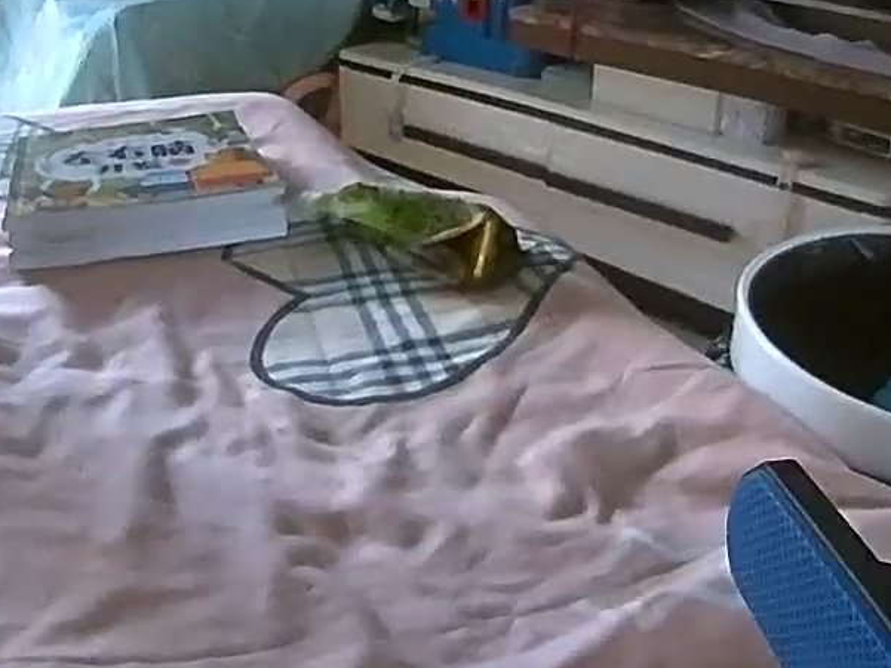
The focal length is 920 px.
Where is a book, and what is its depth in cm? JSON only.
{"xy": [141, 184], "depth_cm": 52.0}
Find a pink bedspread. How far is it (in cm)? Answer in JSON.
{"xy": [326, 465], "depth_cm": 32.1}
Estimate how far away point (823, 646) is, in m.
0.079
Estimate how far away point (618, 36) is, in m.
1.341
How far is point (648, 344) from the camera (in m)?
0.374
